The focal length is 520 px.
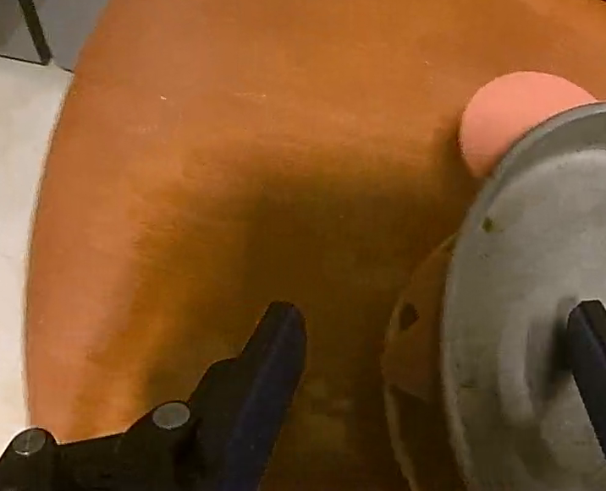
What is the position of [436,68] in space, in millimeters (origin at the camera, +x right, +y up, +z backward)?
(54, 74, -201)

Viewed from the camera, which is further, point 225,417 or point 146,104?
point 146,104

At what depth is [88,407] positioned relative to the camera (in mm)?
140

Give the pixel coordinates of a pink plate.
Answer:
(513, 115)

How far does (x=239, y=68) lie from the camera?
0.646 ft

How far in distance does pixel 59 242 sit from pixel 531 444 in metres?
0.151

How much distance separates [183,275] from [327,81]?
0.093m

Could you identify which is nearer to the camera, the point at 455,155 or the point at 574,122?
the point at 574,122

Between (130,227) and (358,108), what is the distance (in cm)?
9.4

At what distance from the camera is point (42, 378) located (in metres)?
0.143

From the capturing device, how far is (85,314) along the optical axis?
152mm

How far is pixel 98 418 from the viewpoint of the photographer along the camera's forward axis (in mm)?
139

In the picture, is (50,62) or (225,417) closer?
(225,417)

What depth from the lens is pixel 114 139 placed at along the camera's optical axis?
0.592 ft

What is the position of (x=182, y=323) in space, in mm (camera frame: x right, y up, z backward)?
(-37, -24, -153)

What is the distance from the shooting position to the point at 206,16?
210 mm

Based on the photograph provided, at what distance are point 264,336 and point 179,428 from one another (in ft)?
0.100

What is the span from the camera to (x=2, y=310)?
910mm

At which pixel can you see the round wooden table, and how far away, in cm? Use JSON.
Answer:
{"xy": [276, 60], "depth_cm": 19.9}
